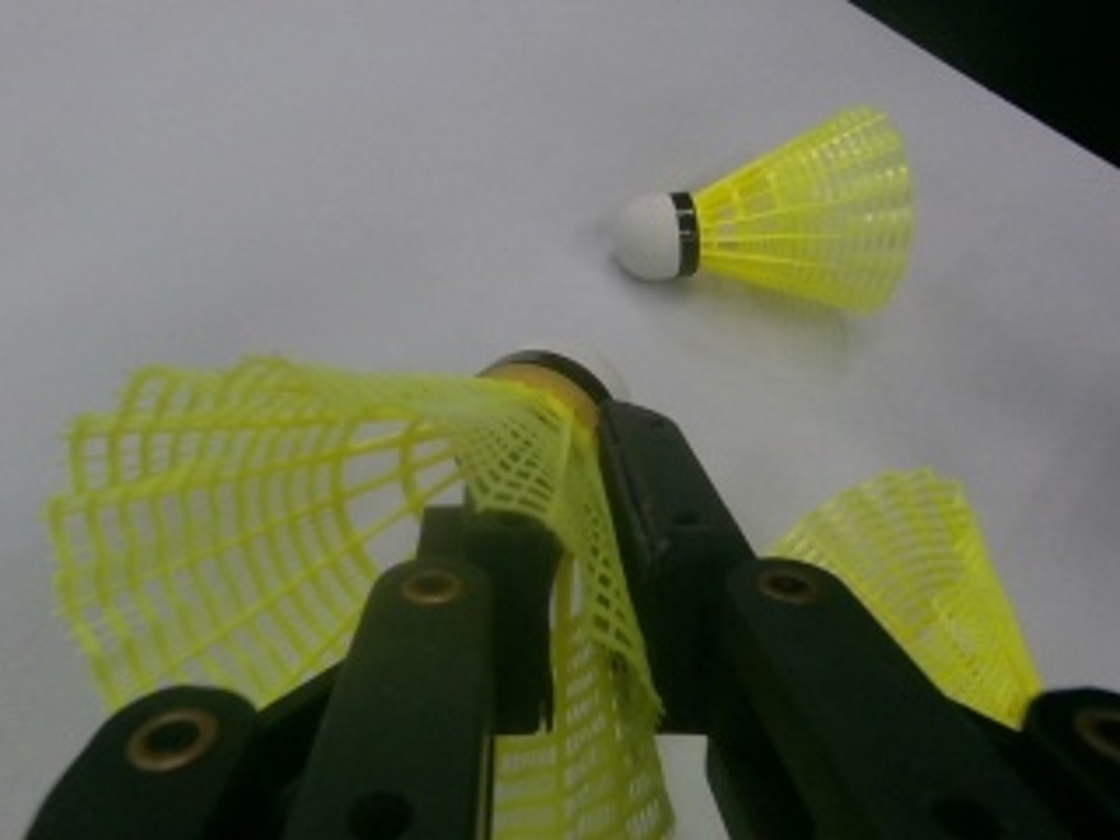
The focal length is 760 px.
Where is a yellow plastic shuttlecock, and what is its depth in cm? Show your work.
Position in the image: (799, 222)
Edge pixels: (624, 210), (911, 210)
Span in pixels = 911 - 624 = 287 px
True span ~ 8.2 cm
Distance = focal length * true span / span in pixels = 760 * 8.2 / 287 = 21.7 cm
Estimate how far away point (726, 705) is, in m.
0.070
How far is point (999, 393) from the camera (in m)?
0.256
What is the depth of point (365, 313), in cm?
21.9
